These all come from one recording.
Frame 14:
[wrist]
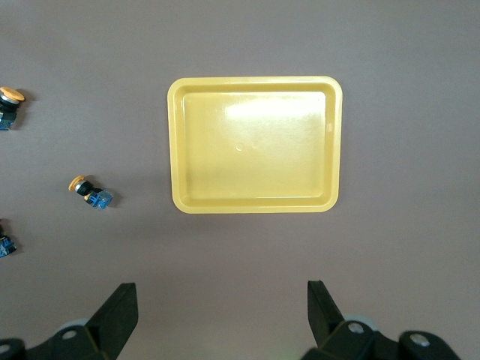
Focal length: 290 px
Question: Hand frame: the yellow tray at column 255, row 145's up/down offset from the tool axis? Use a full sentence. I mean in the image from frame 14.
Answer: Looking through the wrist camera, the vertical separation between the gripper's forward line and the yellow tray at column 255, row 145 is 8.3 cm up.

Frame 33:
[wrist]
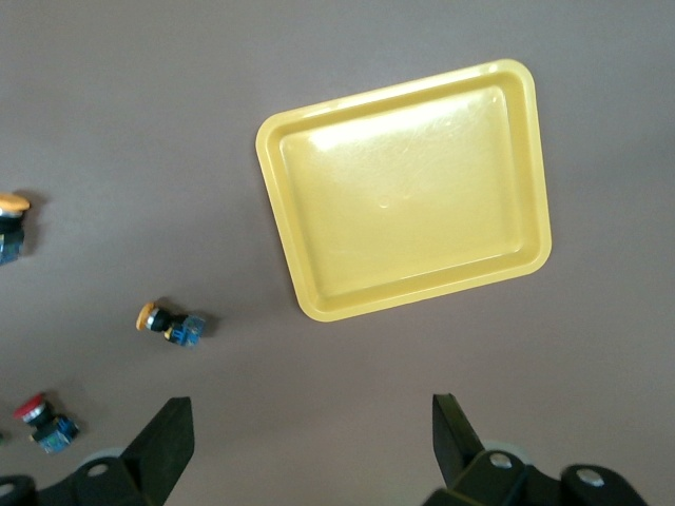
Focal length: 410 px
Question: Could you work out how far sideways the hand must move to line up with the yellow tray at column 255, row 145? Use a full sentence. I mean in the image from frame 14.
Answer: The left/right displacement of the yellow tray at column 255, row 145 relative to the tool tip is 4.3 cm right.

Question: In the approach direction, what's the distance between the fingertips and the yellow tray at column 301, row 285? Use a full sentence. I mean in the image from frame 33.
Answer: The yellow tray at column 301, row 285 lies ahead of the gripper tips, along the gripper axis, by 35.6 cm.

